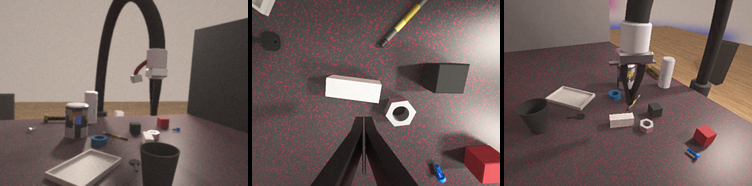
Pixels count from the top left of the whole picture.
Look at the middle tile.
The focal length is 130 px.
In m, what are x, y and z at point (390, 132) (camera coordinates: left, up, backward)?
(-0.024, -0.069, -0.222)

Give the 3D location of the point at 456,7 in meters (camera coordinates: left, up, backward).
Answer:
(-0.104, 0.112, -0.177)

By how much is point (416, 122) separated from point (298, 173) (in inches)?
9.88

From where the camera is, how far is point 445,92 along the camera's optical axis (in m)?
0.169

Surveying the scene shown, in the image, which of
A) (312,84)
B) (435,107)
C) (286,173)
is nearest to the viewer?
(312,84)

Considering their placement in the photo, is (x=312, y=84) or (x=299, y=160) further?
(x=299, y=160)

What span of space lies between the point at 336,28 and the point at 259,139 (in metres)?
0.243

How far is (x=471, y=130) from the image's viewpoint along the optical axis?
9.07 inches

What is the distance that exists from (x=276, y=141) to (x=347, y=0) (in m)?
0.265

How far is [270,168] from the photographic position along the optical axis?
0.752 ft

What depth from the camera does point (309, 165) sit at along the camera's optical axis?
9.13 inches

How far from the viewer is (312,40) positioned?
173 millimetres

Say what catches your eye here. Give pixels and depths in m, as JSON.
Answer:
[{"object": "key", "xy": [265, 40], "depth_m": 0.165}, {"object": "nut", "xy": [402, 117], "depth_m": 0.204}, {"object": "bolt", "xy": [439, 174], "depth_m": 0.239}, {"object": "cube", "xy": [445, 77], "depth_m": 0.164}, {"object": "pen", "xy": [402, 23], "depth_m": 0.170}, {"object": "block", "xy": [353, 88], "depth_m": 0.165}]

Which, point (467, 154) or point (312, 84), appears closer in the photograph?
point (312, 84)

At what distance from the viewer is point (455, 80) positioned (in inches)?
6.53

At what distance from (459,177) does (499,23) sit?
0.861 feet

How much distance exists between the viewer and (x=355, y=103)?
0.668ft

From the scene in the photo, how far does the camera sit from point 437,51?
191 mm
